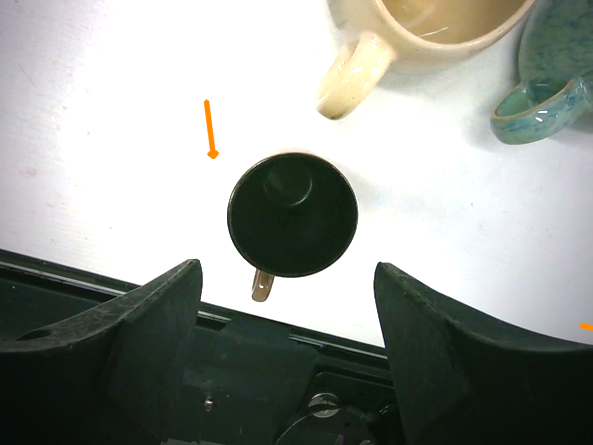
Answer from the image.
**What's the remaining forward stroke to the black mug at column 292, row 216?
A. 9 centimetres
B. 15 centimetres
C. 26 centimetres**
A. 9 centimetres

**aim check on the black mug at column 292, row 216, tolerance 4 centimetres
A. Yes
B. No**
B. No

